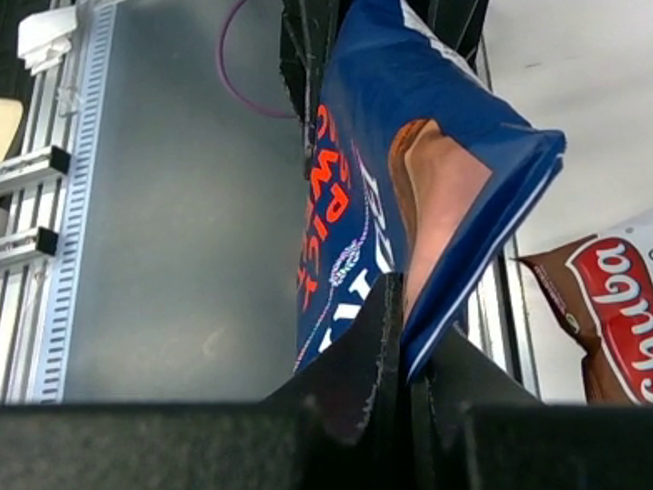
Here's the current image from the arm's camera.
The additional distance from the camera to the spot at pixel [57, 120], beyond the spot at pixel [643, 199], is 371 mm.
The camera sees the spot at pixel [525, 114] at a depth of 590 mm.
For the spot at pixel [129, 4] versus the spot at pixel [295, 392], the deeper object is the spot at pixel [129, 4].
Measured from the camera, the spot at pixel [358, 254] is 167 mm away.
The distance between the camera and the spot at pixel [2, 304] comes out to 814 mm.
